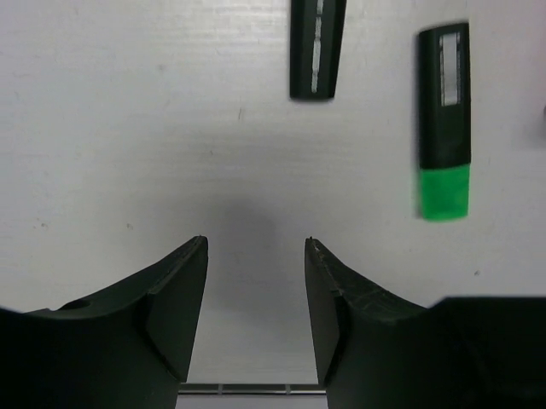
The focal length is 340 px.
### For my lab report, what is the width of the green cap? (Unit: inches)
1.0 inches

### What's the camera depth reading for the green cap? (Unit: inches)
7.4 inches

